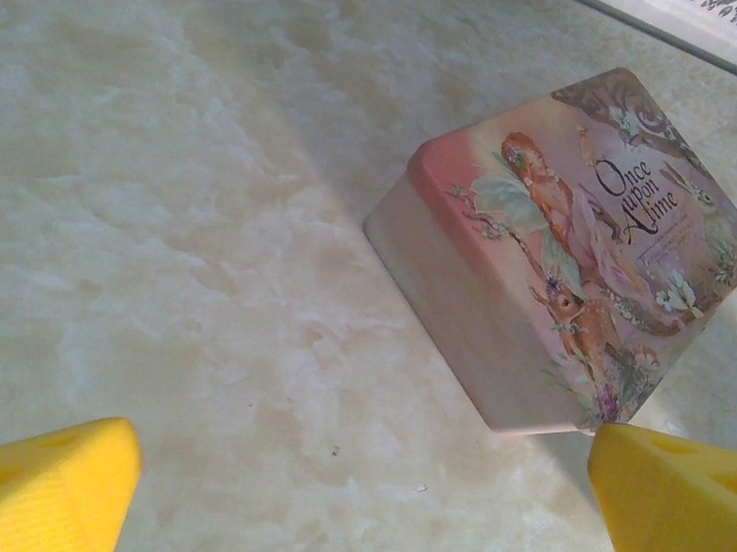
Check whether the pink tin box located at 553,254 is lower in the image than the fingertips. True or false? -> false
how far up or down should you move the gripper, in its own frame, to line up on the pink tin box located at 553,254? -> down: 0.024 m
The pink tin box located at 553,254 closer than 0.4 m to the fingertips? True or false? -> true
